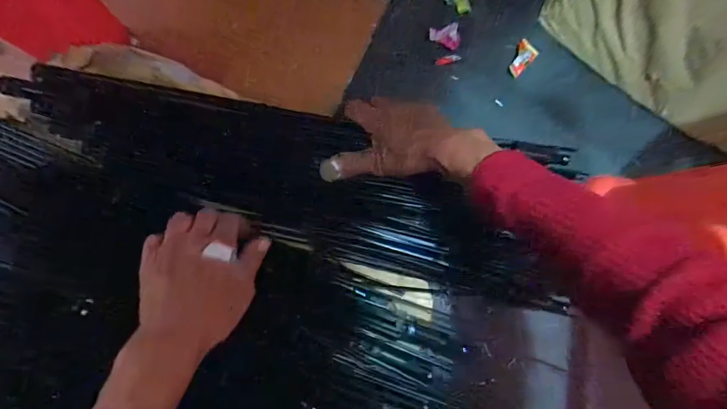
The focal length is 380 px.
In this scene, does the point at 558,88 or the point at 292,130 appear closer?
the point at 292,130

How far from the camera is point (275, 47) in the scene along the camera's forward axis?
532mm

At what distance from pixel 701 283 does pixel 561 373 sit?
7.24 inches

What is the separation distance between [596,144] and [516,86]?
0.405ft

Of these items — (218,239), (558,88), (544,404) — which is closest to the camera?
(218,239)

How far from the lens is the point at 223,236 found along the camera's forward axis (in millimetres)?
339

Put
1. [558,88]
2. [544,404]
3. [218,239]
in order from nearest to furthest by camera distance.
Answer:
[218,239] < [544,404] < [558,88]

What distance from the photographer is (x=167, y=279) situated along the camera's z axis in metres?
0.303

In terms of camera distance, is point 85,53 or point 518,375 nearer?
point 85,53

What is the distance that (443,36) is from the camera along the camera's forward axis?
48.9 cm

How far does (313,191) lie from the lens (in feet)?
1.496

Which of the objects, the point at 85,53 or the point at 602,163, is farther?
the point at 602,163

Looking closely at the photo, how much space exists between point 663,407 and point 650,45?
36.8cm

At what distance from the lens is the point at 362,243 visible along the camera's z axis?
45.6 centimetres

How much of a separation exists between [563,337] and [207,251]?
0.400 meters

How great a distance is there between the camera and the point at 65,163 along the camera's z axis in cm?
40.7

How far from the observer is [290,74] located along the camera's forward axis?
0.537 metres

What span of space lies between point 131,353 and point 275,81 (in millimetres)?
394

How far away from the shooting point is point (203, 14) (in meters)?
0.503

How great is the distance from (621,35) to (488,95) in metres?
0.154

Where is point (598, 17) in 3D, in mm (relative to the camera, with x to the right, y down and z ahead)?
(277, -221, 447)

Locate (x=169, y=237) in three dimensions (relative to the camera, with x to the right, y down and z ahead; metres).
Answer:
(-0.170, 0.029, 0.333)

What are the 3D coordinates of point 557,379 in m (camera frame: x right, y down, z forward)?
(0.224, 0.201, 0.436)
